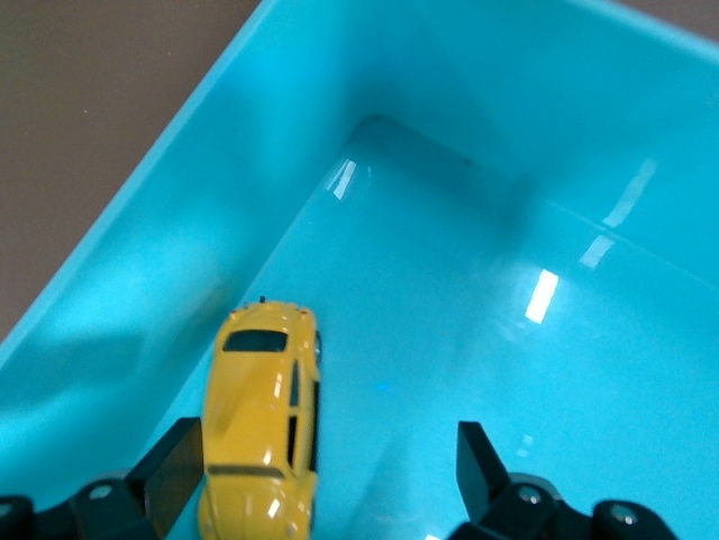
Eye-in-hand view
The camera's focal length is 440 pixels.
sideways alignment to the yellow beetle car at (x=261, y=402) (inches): 1.1 left
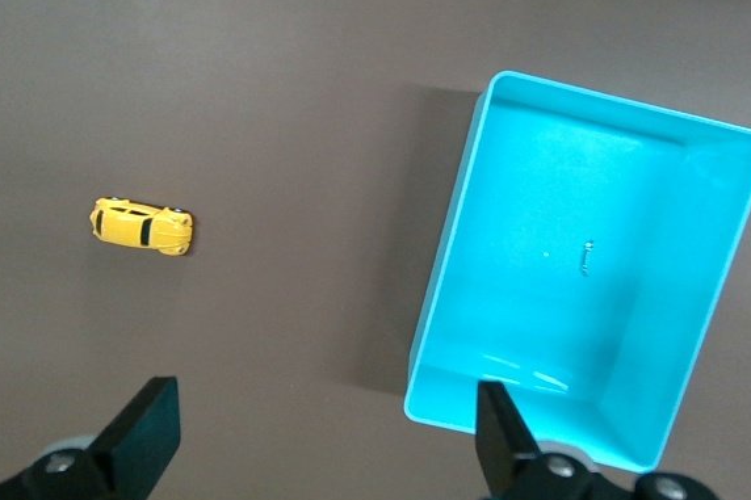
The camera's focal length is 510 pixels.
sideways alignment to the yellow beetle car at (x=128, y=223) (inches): 8.9 left
